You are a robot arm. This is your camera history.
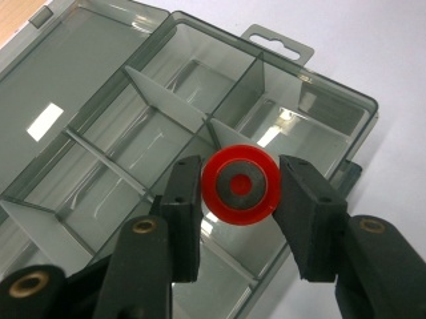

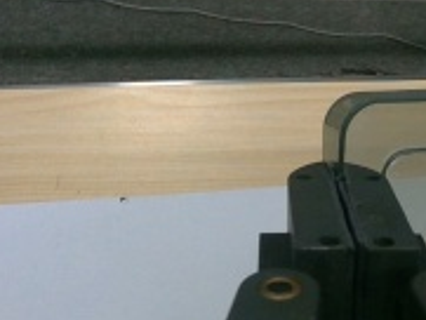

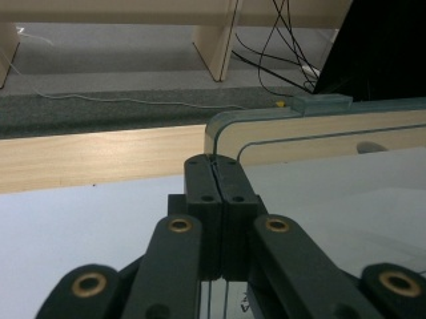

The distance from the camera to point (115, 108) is 144.0 cm.
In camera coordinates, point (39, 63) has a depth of 128.1 cm.
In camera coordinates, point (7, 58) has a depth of 112.7 cm.
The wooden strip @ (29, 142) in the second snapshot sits 39.5 cm from the camera.
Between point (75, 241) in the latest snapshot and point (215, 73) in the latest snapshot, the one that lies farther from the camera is point (215, 73) in the latest snapshot.
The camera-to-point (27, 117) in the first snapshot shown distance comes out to 22.2 cm.
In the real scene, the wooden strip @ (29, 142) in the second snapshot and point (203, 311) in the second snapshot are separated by 20.3 cm, point to point.
